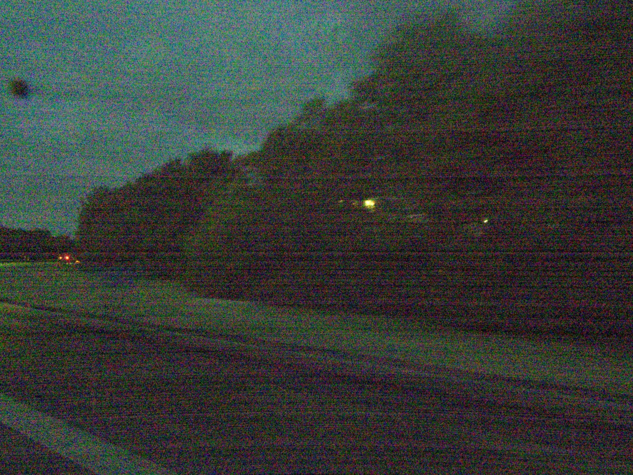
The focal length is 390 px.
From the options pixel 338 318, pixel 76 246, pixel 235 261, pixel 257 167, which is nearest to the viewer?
pixel 338 318

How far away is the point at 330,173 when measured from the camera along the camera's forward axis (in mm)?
17110

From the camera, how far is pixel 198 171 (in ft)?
119

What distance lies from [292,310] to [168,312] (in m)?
5.30

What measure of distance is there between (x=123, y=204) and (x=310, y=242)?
3745cm

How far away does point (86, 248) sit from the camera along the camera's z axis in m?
51.9

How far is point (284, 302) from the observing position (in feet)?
62.5

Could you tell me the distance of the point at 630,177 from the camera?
10168mm

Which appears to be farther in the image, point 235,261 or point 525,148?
point 235,261

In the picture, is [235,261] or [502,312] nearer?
[502,312]

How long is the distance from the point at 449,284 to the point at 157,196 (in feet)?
120

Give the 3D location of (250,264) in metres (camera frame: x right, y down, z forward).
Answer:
(-3.69, 1.43, 21.53)

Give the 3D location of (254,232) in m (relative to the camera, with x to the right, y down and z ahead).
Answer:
(-3.33, -0.26, 20.99)

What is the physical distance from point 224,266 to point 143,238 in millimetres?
20460

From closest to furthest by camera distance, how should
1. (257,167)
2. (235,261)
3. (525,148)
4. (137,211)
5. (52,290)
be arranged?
(525,148) < (52,290) < (235,261) < (257,167) < (137,211)

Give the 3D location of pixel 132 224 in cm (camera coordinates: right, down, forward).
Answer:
(-1848, -125, 3881)

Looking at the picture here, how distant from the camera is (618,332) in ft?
35.1

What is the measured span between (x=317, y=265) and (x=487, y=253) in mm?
9132

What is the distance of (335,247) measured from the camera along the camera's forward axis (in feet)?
52.1

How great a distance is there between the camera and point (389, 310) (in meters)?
16.0

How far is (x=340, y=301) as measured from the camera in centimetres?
1696

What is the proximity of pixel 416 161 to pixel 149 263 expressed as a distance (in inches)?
1192

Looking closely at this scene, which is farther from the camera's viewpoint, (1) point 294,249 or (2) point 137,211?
(2) point 137,211
